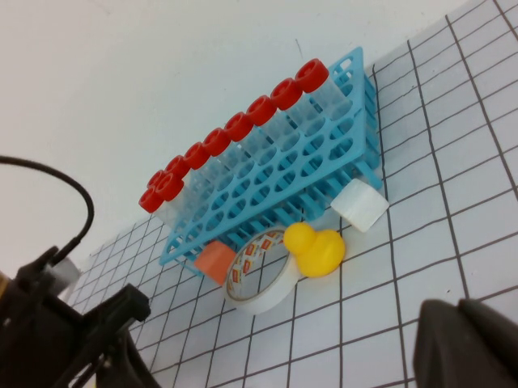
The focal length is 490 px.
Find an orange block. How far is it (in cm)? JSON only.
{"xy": [214, 262], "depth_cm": 47.0}
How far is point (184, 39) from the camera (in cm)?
59.3
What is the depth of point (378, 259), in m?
0.370
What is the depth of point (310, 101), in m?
0.469
